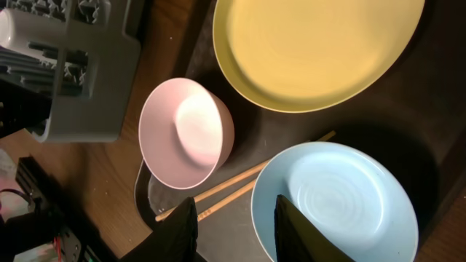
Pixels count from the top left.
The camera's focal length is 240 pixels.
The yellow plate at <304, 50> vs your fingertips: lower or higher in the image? In the image, the yellow plate at <304, 50> appears higher than the fingertips.
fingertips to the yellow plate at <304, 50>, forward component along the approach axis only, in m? About 0.171 m along the axis.
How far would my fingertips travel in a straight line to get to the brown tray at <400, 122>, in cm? Looks like 17.8 cm.
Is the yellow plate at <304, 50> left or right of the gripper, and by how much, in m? I'd say 0.071 m right.
